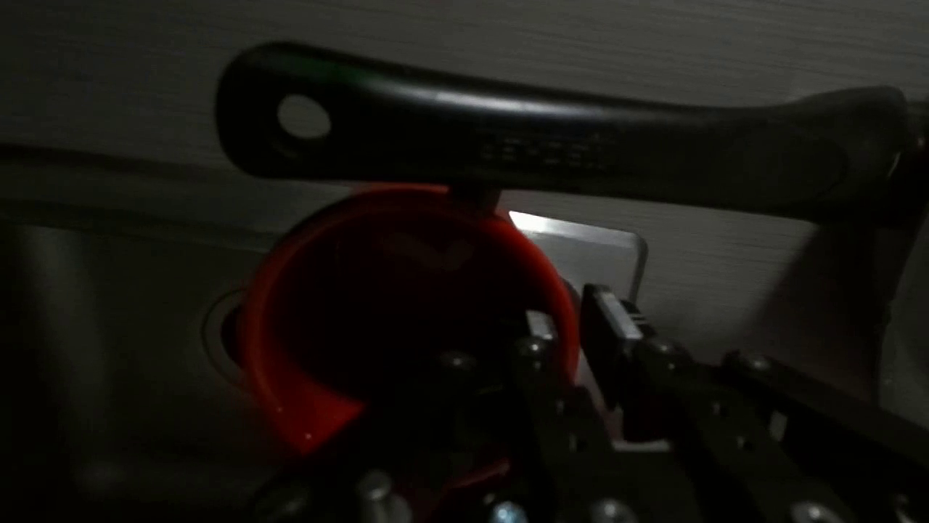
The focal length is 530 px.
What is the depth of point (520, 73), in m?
0.195
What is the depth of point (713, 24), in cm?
18.7
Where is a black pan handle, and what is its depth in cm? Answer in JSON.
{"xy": [544, 138], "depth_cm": 12.3}
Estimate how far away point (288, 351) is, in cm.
16.7
